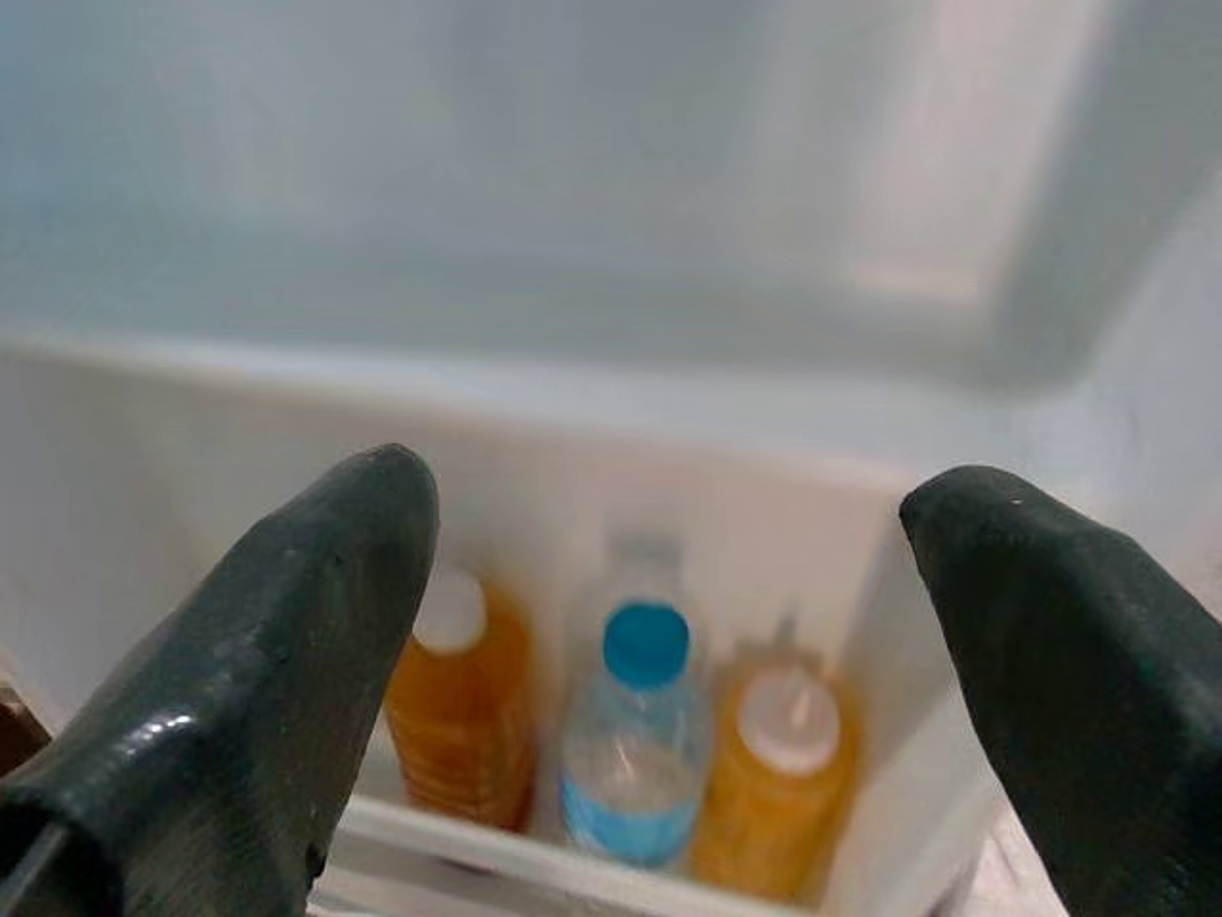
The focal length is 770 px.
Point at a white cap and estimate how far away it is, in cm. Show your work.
Location: (789, 721)
Endpoints: (751, 687), (832, 756)
Apparent size = √((832 - 751)² + (756 - 687)²) = 106 px
Physical size ≈ 3.7 cm
Distance from the camera = focal length × physical size / apparent size = 770 × 3.7 / 106 = 26.9 cm
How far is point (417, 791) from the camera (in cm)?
33.8
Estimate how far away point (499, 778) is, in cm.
33.0
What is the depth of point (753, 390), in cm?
16.5
